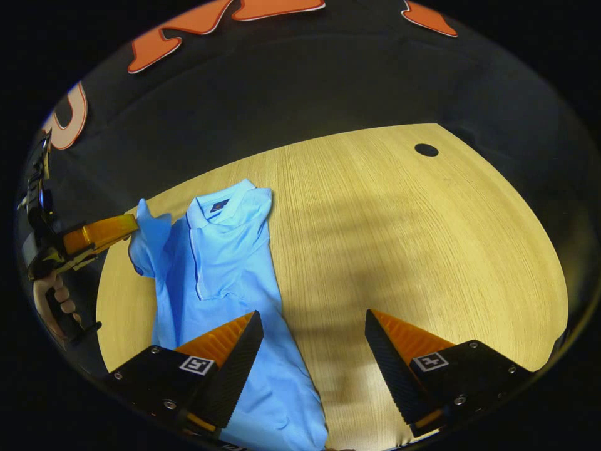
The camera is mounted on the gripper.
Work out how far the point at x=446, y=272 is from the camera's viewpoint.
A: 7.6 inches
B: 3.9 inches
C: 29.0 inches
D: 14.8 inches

A

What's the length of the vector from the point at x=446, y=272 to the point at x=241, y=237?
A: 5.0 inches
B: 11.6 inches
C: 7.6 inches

B

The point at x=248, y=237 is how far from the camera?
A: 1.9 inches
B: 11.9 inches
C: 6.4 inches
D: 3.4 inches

B

